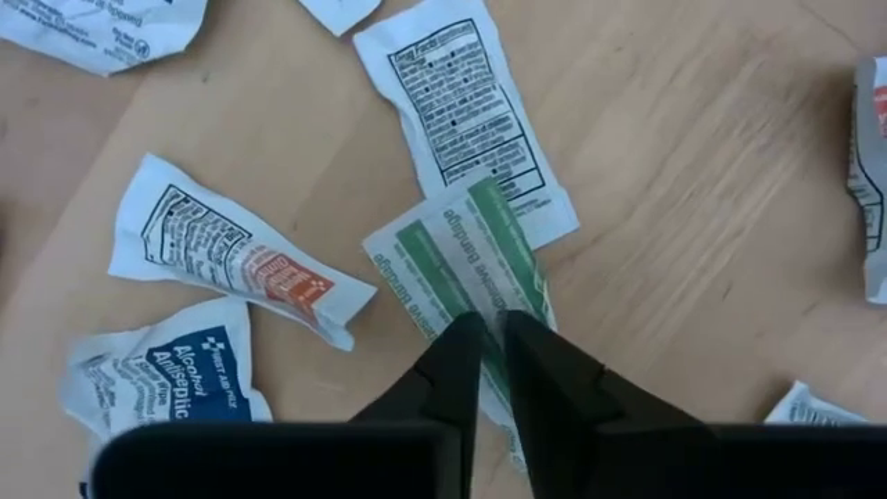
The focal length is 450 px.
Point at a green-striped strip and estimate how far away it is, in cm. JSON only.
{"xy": [491, 201], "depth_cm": 9.7}
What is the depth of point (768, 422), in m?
0.104
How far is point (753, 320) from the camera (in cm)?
10.3
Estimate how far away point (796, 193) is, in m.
0.100
